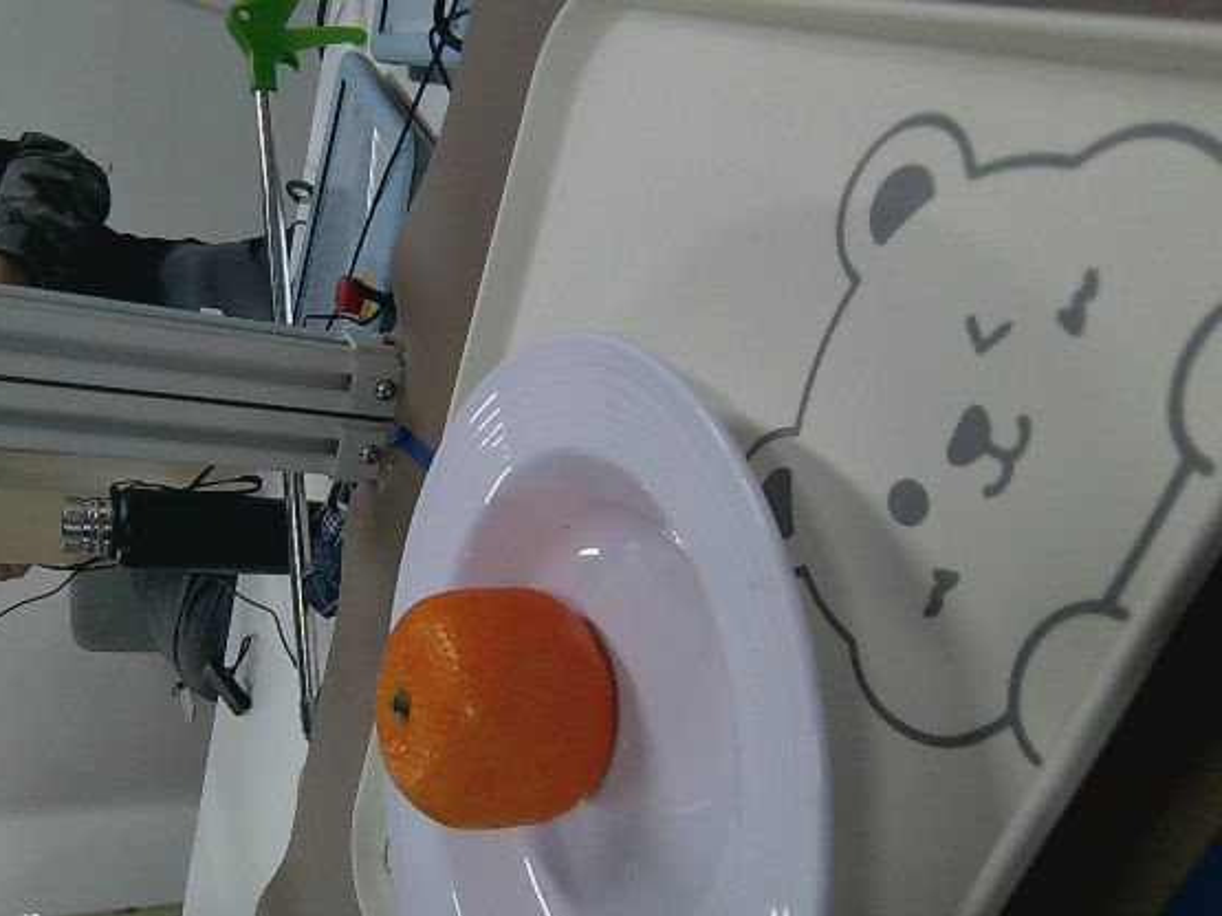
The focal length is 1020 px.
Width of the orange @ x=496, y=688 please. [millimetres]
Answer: Probably around 69 mm.
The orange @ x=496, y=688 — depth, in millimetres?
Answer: I'd say 271 mm.
